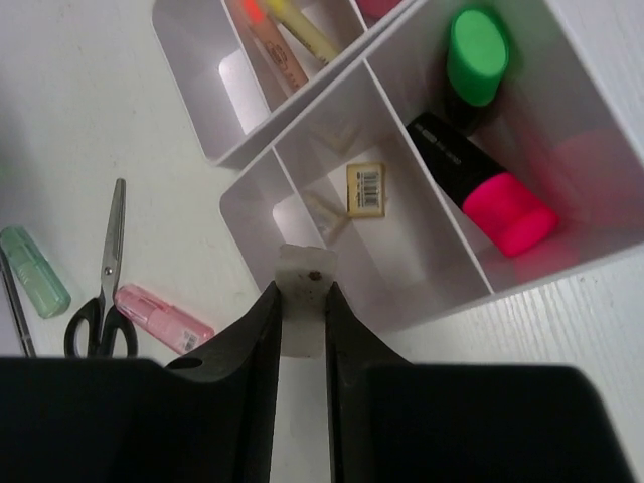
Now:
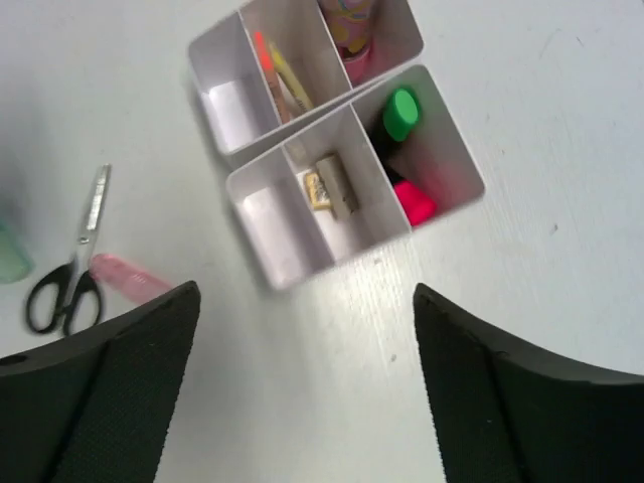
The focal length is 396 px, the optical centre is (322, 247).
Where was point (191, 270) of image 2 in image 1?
[221, 300]
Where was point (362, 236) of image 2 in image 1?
[440, 252]
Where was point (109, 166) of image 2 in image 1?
[122, 181]
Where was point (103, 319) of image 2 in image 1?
[136, 357]
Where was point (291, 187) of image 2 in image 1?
[332, 186]
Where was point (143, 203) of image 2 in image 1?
[161, 222]
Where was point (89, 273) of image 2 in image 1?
[116, 307]
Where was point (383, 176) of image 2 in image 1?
[435, 191]
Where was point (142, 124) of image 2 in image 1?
[150, 123]
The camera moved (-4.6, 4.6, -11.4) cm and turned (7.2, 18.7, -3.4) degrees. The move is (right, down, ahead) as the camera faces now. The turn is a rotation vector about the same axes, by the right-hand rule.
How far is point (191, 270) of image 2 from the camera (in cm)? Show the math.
In image 1: (221, 300)
Lens distortion: small
With the camera's turn undone = (221, 300) rotated by (-7.2, -18.7, 3.4) degrees = (54, 353)
Shift in x = 54 - 191 = -137 px
Pixels from centre = 54 - 322 = -268 px
Depth = (focal length * move right - pixels from centre * move ahead) / shift = (396 * (-4.6) - (-268) * (-11.4)) / (-137) = (-1821.6 - 3055.2) / (-137) = -4876.8 / (-137) = 35.6 cm
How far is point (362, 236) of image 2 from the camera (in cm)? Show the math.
In image 1: (440, 252)
Lens distortion: small
With the camera's turn undone = (440, 252) rotated by (-7.2, -18.7, 3.4) degrees = (306, 304)
Shift in y = 304 - 236 = 68 px
Pixels from centre = 304 - 247 = 57 px
Depth = (focal length * move down - pixels from centre * move ahead) / shift = (396 * 4.6 - 57 * (-11.4)) / 68 = (1821.6 - (-649.8)) / 68 = 2471.4 / 68 = 36.3 cm
